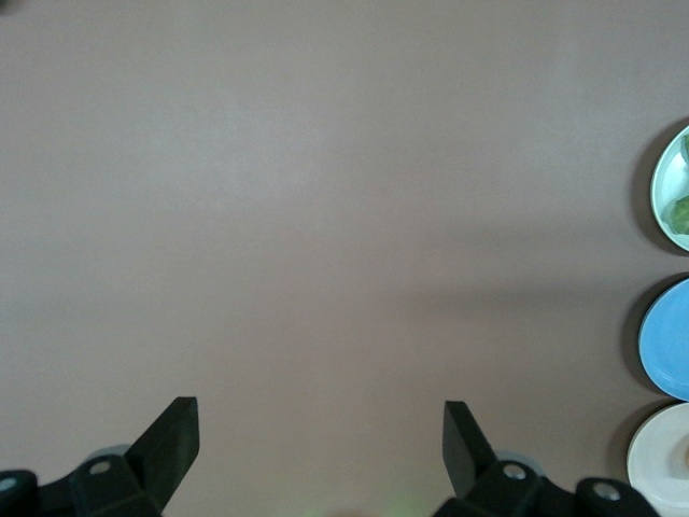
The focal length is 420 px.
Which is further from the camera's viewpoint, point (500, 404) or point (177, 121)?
point (500, 404)

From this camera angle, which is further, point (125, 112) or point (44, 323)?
point (44, 323)

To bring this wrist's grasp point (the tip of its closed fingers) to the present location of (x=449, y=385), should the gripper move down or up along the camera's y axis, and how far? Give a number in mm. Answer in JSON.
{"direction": "down", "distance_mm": 127}

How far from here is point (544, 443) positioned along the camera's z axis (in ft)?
2.15

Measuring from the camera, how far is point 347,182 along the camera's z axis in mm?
598

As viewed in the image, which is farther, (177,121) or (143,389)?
(143,389)

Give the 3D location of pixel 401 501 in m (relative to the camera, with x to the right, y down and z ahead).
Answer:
(0.088, 0.395, 0.687)

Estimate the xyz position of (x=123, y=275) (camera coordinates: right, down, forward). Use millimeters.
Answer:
(-346, 19, 639)

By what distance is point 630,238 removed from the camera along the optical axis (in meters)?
0.59

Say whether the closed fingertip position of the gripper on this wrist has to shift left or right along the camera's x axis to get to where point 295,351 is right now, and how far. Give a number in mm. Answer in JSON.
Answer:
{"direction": "left", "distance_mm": 71}

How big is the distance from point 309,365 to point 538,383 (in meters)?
0.35

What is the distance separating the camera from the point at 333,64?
0.57 metres

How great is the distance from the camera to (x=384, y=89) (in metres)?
0.57

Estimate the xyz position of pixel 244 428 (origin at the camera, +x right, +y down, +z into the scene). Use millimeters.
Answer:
(-167, 268, 676)

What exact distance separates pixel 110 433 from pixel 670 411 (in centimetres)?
89.1

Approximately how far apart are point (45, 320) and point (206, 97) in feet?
1.43

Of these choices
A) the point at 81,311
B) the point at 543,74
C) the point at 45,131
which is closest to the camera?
the point at 543,74

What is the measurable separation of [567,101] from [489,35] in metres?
0.14

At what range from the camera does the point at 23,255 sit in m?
0.64

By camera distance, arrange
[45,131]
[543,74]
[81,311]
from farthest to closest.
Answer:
[81,311]
[45,131]
[543,74]

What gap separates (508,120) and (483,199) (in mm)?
113

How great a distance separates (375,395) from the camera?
0.66m

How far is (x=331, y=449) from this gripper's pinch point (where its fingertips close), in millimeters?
565

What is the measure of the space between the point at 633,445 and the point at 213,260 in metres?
0.70

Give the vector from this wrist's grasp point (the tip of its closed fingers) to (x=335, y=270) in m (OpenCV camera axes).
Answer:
(-0.008, -0.051, 0.458)

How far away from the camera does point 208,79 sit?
582mm

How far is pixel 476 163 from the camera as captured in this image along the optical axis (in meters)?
0.58
